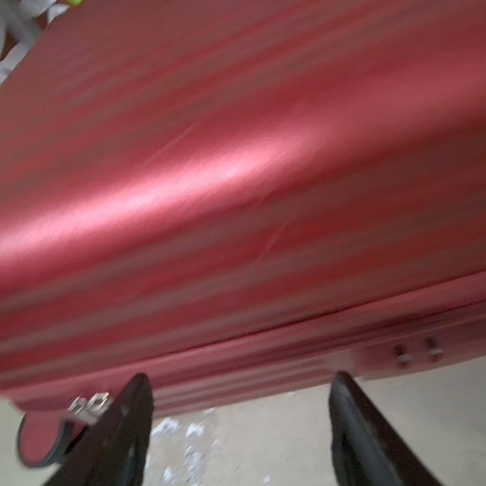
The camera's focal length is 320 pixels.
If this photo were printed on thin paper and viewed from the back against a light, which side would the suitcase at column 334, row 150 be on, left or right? left
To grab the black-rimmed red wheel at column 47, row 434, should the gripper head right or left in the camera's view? left
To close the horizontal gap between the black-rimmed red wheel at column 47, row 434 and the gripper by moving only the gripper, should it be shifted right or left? left
